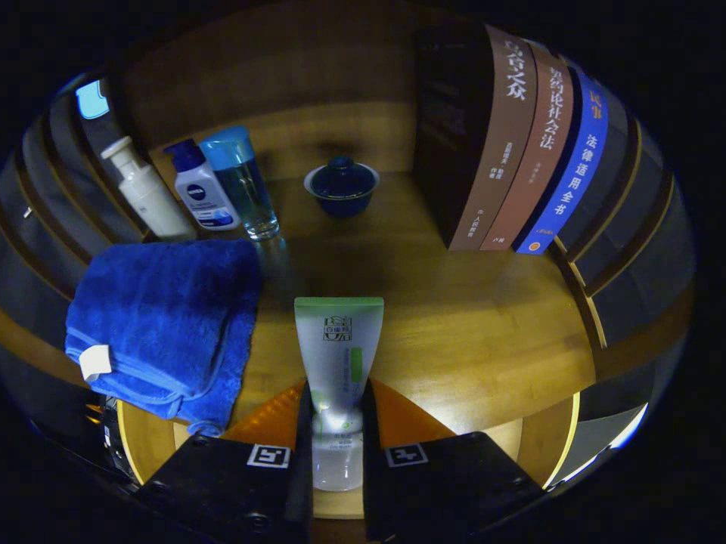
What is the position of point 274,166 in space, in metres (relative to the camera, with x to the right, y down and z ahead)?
(-0.114, -0.164, 0.289)

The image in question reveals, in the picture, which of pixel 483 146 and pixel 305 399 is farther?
pixel 483 146

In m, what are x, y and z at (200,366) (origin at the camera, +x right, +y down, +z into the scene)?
(-0.097, 0.065, 0.115)

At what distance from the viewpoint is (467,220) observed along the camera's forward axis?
0.20 metres

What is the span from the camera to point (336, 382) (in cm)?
11.3

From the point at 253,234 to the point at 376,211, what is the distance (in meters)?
0.14

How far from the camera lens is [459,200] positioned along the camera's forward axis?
0.19 meters

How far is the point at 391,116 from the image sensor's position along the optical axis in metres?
0.24

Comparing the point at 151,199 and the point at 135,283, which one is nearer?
the point at 135,283

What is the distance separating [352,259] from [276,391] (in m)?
0.15

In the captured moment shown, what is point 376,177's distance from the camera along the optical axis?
23.3 cm

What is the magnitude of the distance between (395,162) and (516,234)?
18.8cm

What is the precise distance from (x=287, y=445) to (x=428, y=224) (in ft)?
0.82

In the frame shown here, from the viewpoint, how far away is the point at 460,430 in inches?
5.29

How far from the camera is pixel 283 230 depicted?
25.4 centimetres

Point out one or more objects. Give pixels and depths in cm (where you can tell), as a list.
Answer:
- folded blue towel (168, 321): 12.2 cm
- clear blue-capped bottle (242, 185)
- dark blue lidded cup (342, 185): 21.7 cm
- wooden countertop (478, 332): 18.3 cm
- white pump bottle (147, 193): 16.0 cm
- blue cap (184, 156): 15.9 cm

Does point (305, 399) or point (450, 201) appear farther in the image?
point (450, 201)

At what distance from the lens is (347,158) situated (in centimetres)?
22.0
